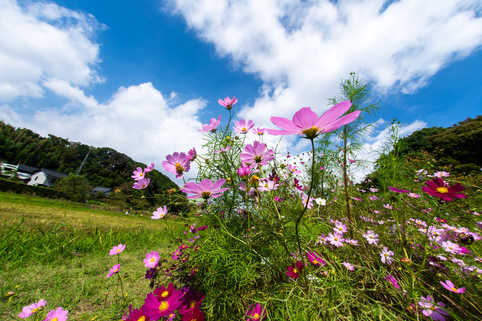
What's the span of the dark red flower at (x=443, y=190) along its longest direction?
1. 2.9 inches 2. 22.5 inches 3. 11.3 inches 4. 5.7 inches
1
